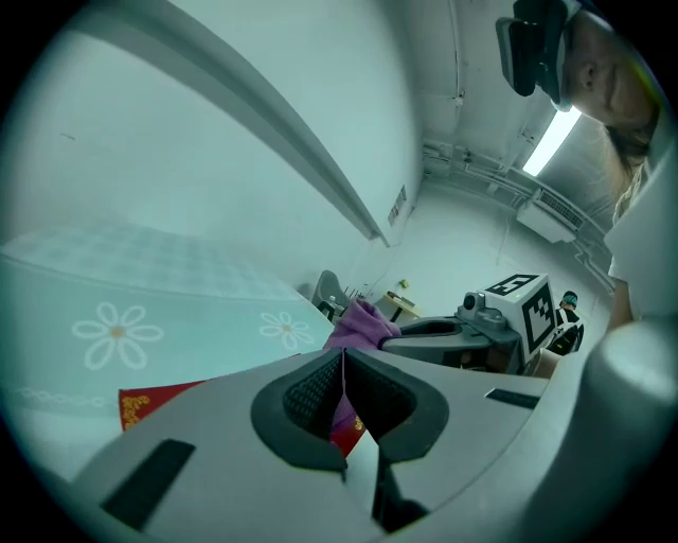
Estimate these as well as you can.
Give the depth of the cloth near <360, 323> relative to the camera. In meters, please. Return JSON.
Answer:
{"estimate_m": 0.152}
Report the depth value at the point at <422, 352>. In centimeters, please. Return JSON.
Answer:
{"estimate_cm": 12.1}
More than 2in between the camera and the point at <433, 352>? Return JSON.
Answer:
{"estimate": true}
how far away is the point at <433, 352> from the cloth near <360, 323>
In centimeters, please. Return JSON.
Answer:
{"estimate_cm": 7.2}
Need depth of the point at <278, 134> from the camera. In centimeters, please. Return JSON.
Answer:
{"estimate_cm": 65.1}
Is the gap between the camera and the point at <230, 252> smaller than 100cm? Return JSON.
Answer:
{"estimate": true}
